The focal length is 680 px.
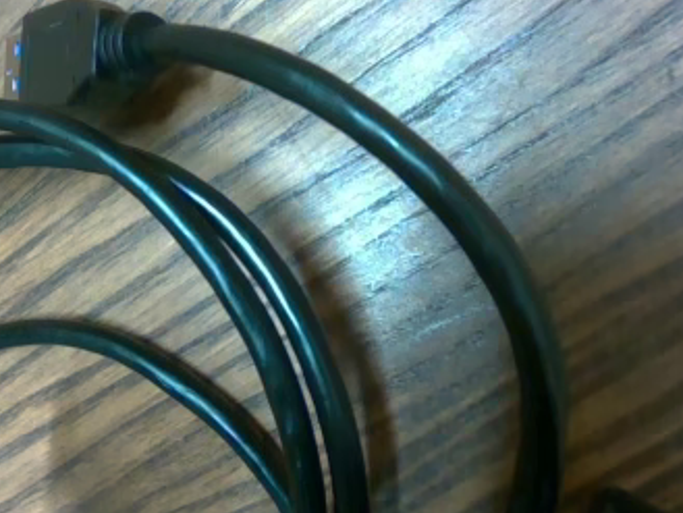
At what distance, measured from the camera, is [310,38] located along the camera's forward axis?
0.356ft

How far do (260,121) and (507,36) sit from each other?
0.040 m

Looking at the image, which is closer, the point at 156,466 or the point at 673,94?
the point at 673,94

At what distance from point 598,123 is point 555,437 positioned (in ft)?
0.146

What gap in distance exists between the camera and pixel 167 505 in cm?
11.9

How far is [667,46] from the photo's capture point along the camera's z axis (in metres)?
0.098

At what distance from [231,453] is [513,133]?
0.070 meters

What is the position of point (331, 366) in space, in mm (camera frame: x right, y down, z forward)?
(-2, 16, 98)

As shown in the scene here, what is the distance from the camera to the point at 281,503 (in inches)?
4.37

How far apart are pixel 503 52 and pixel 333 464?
0.213 feet

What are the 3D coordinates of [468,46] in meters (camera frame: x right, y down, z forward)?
(0.018, -0.031, 0.103)

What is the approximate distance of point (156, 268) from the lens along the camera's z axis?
117 mm

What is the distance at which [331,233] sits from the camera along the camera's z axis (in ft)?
0.359

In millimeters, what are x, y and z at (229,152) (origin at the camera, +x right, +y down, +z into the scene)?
(-19, -17, 113)

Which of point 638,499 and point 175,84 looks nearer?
point 638,499

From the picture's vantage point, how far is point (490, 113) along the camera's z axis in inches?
4.06

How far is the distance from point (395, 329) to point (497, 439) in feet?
0.074

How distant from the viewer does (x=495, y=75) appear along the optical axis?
10.3cm

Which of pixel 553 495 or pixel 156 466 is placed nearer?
pixel 553 495

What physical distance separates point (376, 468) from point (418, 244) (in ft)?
0.121

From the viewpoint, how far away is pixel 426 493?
0.108 metres
